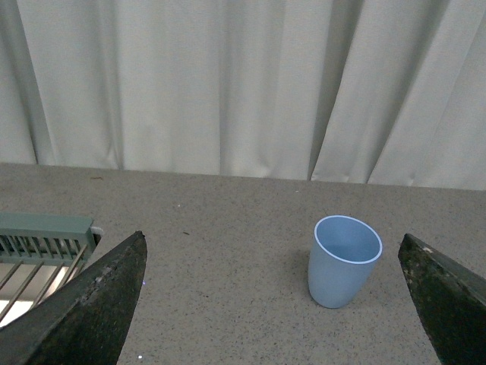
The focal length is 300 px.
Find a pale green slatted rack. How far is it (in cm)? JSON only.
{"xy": [42, 238], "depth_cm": 47.4}
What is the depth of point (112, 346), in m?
0.08
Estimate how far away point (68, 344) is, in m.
0.06
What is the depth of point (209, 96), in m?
0.56
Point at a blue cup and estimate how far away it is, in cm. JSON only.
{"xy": [342, 261], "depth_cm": 32.7}
